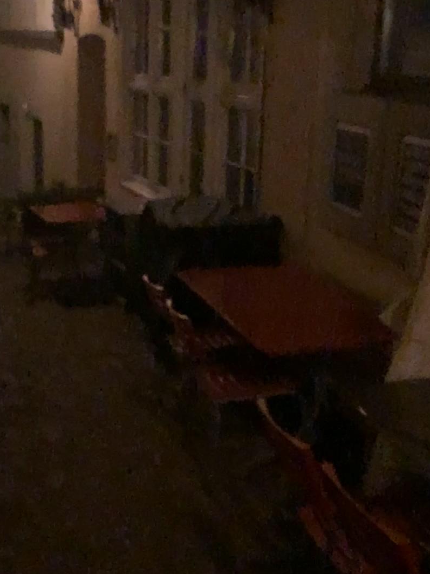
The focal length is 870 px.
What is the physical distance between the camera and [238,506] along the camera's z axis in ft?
11.6

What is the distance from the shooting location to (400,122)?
405 cm

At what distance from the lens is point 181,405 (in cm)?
462

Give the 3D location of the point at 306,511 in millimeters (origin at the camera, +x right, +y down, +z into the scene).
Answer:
(244, 597, 2335)

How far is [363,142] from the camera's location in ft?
14.2

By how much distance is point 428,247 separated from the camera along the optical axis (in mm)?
2805

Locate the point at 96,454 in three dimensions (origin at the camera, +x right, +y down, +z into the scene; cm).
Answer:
(-56, 79, 408)

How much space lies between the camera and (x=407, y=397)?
254 cm

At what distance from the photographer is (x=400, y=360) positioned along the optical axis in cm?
278

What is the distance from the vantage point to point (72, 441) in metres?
4.23

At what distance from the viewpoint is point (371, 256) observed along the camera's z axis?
4.31 meters

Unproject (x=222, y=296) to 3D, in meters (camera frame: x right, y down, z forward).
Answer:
(0.03, 0.05, 4.36)
